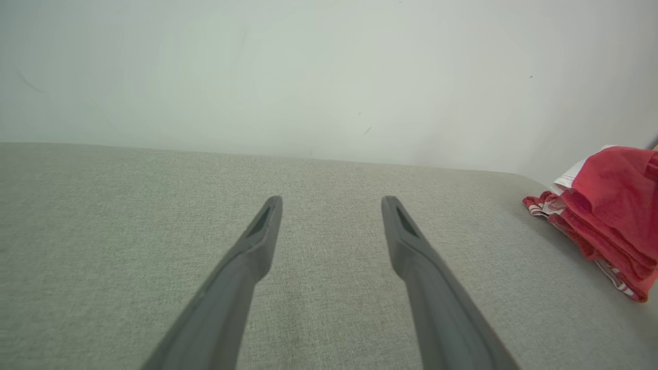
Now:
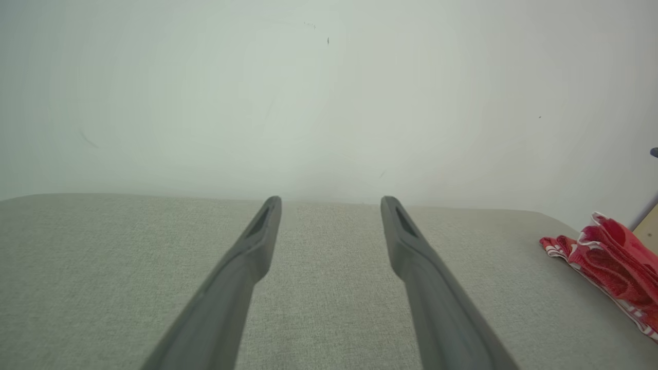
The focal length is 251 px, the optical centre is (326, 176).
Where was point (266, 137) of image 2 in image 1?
[238, 84]
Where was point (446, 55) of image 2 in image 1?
out of view
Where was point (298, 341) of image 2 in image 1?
[269, 299]
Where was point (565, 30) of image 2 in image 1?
out of view
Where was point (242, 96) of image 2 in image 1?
[209, 33]
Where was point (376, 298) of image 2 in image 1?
[356, 253]
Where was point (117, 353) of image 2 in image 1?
[52, 316]
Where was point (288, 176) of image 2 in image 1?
[265, 130]
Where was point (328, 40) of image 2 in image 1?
out of view
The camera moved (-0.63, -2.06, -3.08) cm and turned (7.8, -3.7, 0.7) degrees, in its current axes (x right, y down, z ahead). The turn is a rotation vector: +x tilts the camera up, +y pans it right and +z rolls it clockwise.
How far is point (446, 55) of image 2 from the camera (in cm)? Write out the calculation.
In image 1: out of view, so can't triangulate
Estimated depth ≈ 47.7 cm
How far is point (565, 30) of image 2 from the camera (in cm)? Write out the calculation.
In image 1: out of view, so can't triangulate
Estimated depth ≈ 50.6 cm
